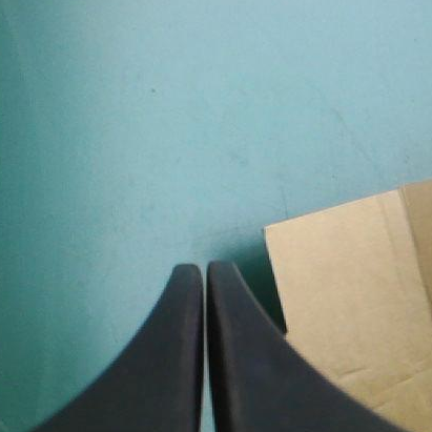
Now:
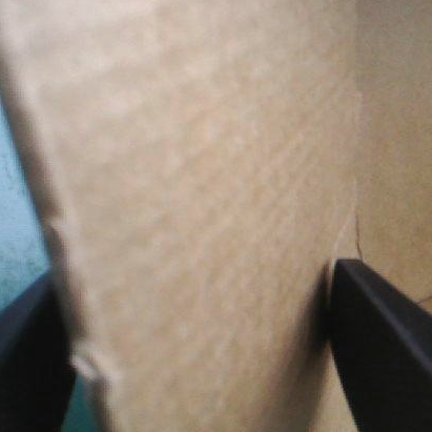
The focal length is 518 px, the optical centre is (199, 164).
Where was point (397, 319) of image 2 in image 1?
on the gripper
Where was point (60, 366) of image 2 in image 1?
on the gripper
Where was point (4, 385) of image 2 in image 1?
on the gripper
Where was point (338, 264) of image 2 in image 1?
on the gripper
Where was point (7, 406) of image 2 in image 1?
on the gripper
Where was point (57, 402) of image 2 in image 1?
on the gripper
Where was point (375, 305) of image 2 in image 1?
on the gripper
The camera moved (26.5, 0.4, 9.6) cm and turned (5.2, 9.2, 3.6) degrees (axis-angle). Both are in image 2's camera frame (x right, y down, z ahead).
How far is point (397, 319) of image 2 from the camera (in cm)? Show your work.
Match in image 1: it moves with the camera, so can't triangulate
Depth ≈ 8.9 cm
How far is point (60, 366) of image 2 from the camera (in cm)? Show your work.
Match in image 1: it moves with the camera, so can't triangulate
Depth ≈ 10.4 cm
